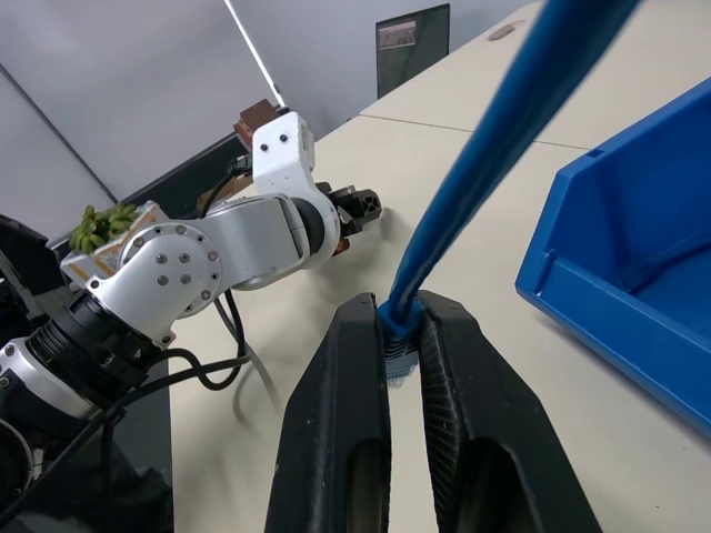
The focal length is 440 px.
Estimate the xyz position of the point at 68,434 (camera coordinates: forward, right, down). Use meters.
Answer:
(0.237, -0.156, 0.093)

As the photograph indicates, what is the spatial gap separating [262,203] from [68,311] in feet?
0.408

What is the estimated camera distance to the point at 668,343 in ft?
0.517

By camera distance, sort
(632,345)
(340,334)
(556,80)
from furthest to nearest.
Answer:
(632,345), (340,334), (556,80)

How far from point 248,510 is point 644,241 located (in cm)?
26.2

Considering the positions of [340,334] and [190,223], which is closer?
[340,334]

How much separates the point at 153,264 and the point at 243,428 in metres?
0.129

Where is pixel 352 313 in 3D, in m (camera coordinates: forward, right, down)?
(0.081, 0.000, 0.009)

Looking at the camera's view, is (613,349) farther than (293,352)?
No

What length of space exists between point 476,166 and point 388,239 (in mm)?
339

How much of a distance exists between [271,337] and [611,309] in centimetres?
25.1

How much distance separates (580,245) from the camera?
215 millimetres

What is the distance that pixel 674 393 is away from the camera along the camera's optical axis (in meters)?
0.155

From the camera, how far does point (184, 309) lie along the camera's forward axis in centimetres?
26.0

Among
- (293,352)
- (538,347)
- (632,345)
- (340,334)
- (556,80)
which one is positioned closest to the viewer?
(556,80)

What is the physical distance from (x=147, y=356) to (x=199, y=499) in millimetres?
95

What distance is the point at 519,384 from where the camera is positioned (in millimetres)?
66

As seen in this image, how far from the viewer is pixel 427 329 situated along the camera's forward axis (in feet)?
0.267

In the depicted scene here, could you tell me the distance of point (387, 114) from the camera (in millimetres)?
662

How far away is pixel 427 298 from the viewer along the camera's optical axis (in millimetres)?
90

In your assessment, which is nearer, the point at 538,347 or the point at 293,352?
the point at 538,347

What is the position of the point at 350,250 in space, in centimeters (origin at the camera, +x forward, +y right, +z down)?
(40.5, -0.1, -1.4)

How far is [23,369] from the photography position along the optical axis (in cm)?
22.3
